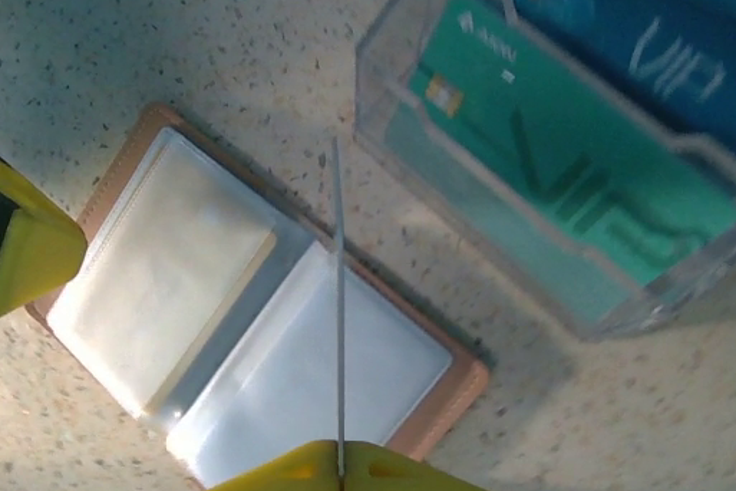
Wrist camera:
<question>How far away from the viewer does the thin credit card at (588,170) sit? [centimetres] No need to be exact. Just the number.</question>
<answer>14</answer>
